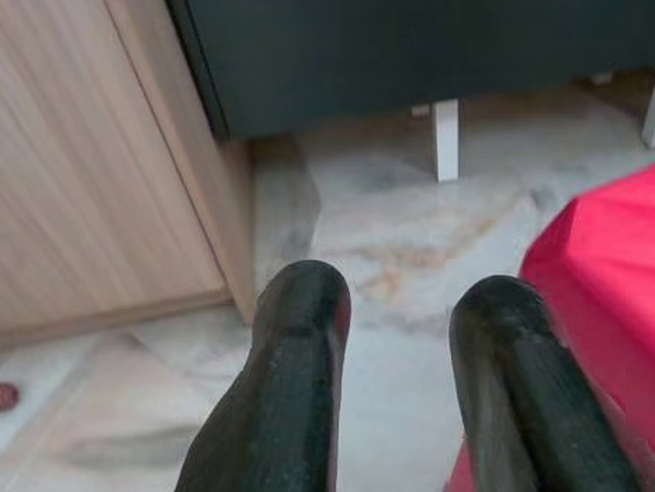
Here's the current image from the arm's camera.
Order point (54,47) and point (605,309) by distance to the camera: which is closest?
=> point (605,309)
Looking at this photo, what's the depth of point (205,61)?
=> 30 in
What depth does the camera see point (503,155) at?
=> 43 in
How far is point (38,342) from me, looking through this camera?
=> 35 in
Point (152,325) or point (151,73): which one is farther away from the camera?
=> point (152,325)
